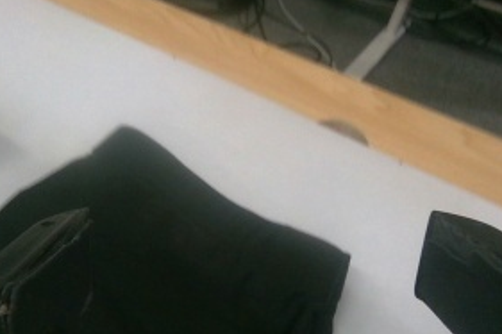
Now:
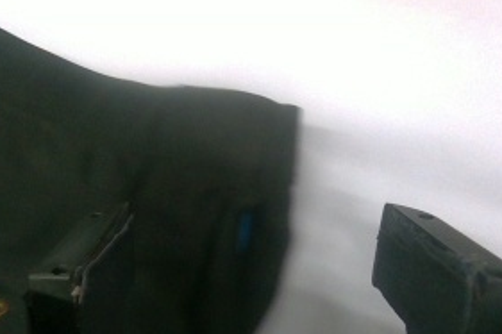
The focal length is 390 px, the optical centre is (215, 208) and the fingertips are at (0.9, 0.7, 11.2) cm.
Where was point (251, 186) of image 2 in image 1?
[320, 296]
